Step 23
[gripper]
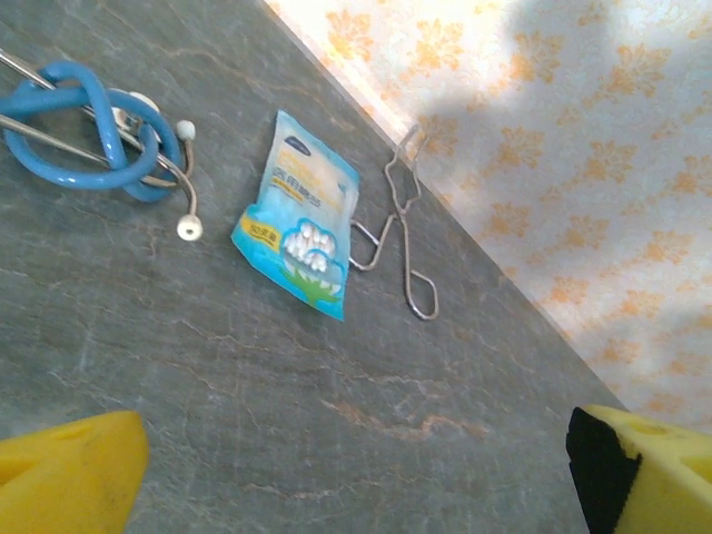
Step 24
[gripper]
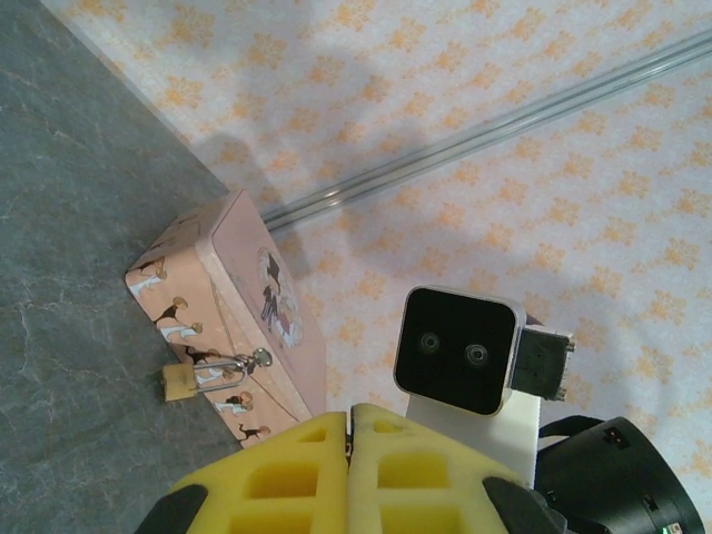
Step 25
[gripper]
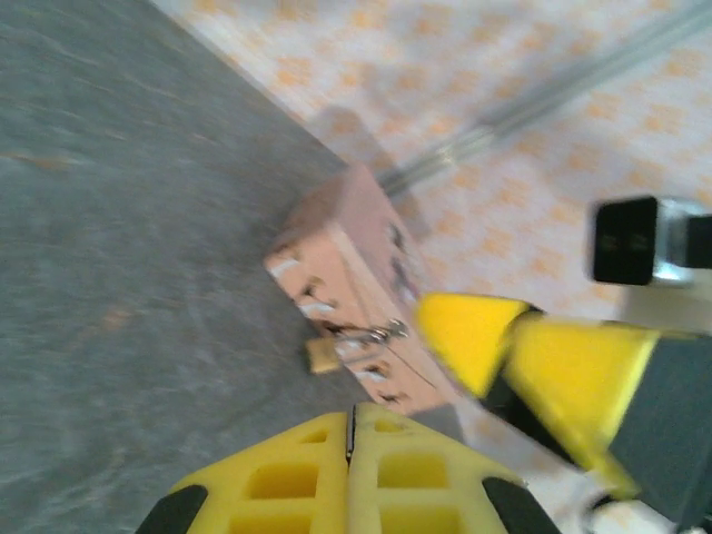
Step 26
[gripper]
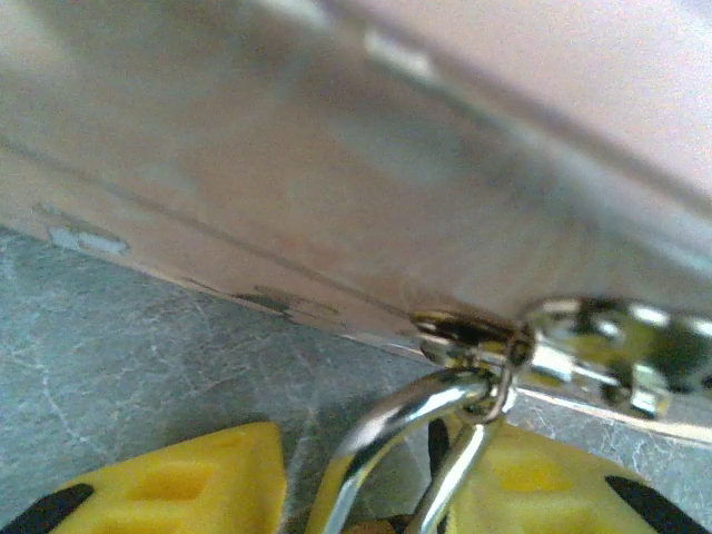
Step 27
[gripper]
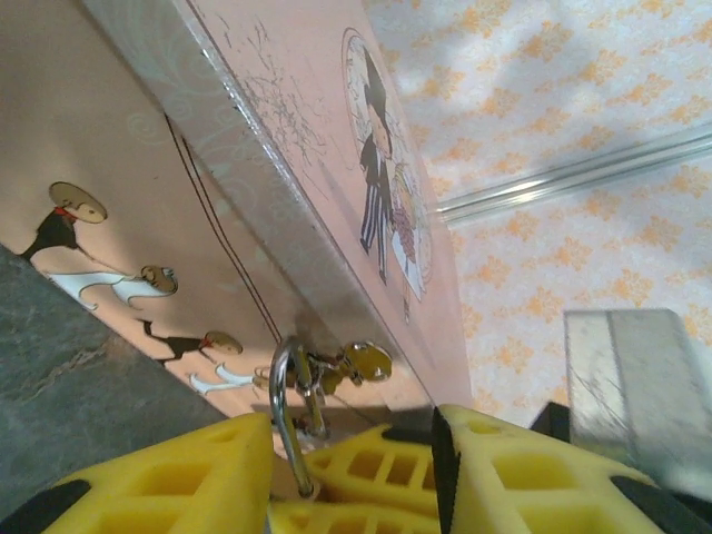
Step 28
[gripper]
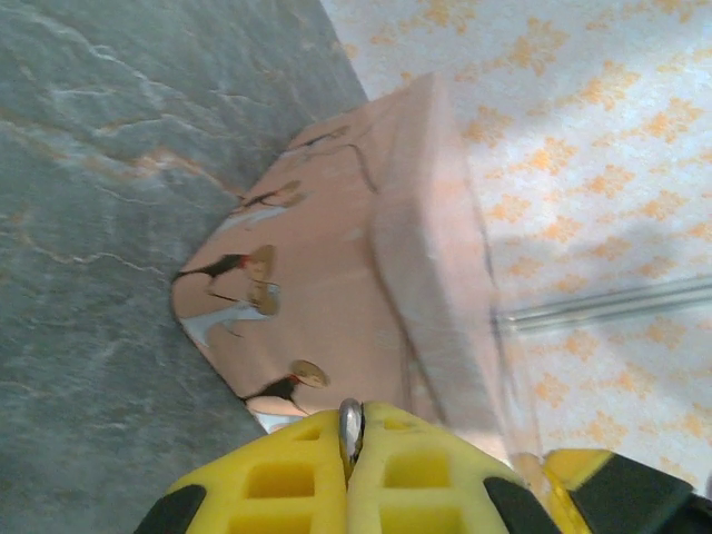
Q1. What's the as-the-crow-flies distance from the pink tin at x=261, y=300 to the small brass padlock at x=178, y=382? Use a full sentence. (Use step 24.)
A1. The pink tin at x=261, y=300 and the small brass padlock at x=178, y=382 are 10.6 cm apart.

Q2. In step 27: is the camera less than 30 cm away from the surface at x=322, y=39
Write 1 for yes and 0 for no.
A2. 1

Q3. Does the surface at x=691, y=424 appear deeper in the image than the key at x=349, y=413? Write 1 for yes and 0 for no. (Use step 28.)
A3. 1

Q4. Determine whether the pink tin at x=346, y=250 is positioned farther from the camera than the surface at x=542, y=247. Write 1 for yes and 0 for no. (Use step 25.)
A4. 0

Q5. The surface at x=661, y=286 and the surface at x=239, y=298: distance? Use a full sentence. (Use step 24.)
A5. The estimated distance from the surface at x=239, y=298 to the surface at x=661, y=286 is 67.4 cm.

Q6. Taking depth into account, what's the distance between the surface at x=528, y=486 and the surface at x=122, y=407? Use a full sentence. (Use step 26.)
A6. The real-world distance between the surface at x=528, y=486 and the surface at x=122, y=407 is approximately 7.5 cm.

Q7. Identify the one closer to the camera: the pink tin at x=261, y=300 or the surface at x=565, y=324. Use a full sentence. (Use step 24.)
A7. Of the surface at x=565, y=324 and the pink tin at x=261, y=300, the one nearer the lens is the pink tin at x=261, y=300.

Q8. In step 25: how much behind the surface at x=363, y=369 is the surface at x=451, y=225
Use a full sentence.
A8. The front-to-back separation from the surface at x=363, y=369 back to the surface at x=451, y=225 is 37.4 cm.

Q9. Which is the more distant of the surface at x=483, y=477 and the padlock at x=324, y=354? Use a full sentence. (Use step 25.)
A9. In terms of distance to the camera, between the surface at x=483, y=477 and the padlock at x=324, y=354 the larger belongs to the padlock at x=324, y=354.

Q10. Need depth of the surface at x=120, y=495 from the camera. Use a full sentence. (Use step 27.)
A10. Along the camera's viewing axis, the surface at x=120, y=495 is 6.1 cm out.

